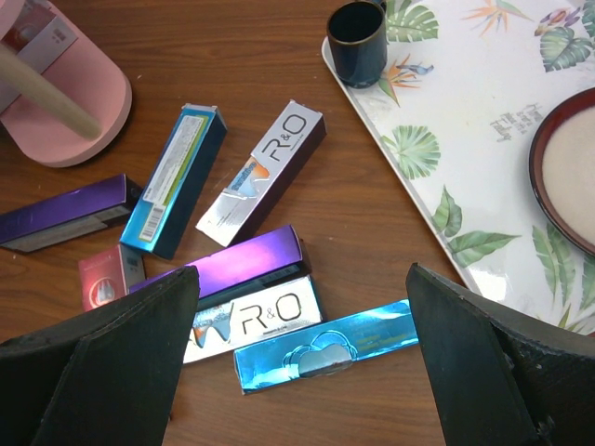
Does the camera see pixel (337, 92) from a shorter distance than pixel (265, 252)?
Nope.
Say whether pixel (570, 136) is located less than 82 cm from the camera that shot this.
Yep.
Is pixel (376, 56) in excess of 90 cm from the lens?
Nope.
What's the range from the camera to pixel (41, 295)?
Roughly 45.8 cm.
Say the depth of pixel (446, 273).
Roughly 37.0 cm.
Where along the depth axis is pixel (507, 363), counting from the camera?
Roughly 7.5 cm.
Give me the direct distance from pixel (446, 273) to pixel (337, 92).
Roughly 26.2 cm.
